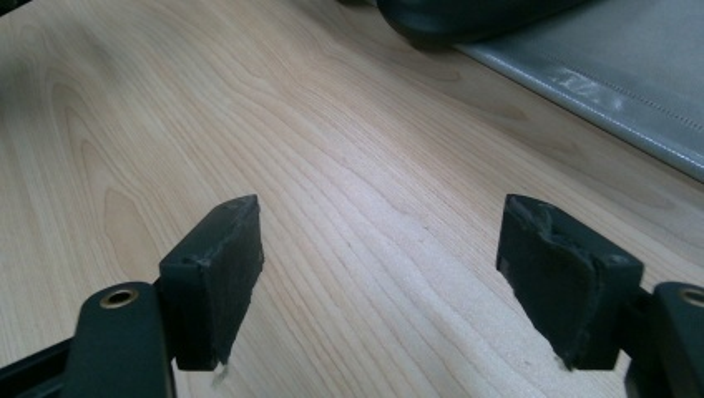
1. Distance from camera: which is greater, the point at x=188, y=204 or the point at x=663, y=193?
the point at x=188, y=204
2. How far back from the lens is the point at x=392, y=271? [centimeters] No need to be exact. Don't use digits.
eighteen centimetres
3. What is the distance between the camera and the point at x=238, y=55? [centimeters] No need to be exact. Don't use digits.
twenty-nine centimetres
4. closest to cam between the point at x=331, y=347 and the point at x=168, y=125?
the point at x=331, y=347
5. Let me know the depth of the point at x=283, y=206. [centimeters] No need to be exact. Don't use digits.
twenty-one centimetres
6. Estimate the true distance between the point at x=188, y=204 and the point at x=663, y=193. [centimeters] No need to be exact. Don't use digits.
twenty-six centimetres
